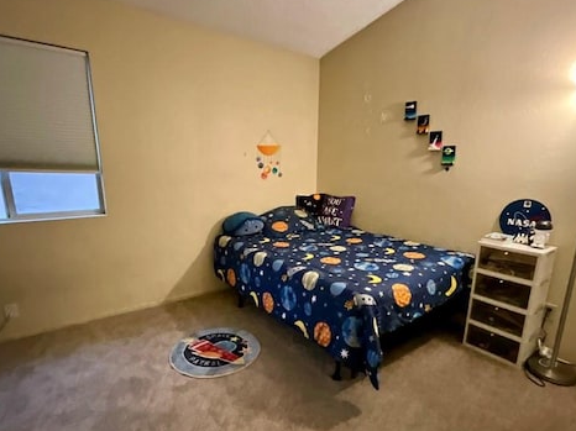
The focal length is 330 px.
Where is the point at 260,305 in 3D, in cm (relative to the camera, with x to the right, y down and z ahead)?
(-21, 68, 246)

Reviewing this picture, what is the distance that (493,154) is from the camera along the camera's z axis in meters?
2.40

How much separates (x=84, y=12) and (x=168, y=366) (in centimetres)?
245

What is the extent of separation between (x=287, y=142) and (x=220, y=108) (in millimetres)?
786

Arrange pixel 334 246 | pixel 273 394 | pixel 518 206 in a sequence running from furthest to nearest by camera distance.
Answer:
pixel 334 246 → pixel 518 206 → pixel 273 394

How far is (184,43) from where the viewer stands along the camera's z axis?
284 cm

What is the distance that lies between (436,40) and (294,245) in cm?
195

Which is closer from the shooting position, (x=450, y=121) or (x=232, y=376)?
(x=232, y=376)

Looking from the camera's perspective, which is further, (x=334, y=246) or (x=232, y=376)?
(x=334, y=246)

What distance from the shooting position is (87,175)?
2.61 meters

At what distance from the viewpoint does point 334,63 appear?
3517 millimetres

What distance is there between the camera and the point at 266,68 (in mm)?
3299

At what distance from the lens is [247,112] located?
3.23 metres

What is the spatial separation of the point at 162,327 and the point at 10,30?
218 cm

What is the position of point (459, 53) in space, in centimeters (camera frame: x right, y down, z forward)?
(127, -119, 256)

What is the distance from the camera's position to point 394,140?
3016mm

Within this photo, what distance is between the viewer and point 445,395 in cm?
179

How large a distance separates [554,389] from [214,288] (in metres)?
2.68

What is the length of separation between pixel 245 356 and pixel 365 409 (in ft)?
2.76

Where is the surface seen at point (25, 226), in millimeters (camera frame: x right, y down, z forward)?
(-1816, 87, 2344)

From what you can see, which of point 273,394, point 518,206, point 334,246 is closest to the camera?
point 273,394

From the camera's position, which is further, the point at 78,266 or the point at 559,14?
the point at 78,266

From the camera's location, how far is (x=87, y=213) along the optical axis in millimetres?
2619
